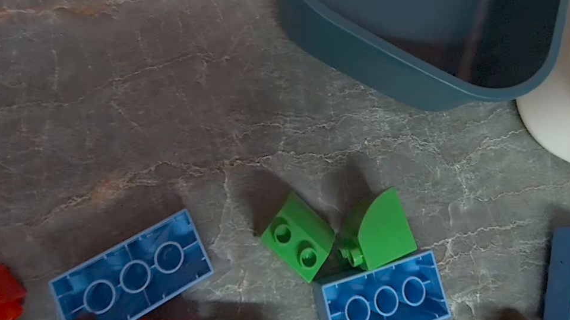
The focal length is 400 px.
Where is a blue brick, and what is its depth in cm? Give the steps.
Location: (132, 278)
Edges: (114, 247), (148, 311)
Size in the image = √((148 − 114)² + (311 − 247)²) = 72 px
True size ≈ 3.1 cm
Distance from the camera = focal length × true size / size in the image = 400 × 3.1 / 72 = 17.2 cm
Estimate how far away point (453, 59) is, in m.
0.27
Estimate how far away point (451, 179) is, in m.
0.26
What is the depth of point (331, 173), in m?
0.24
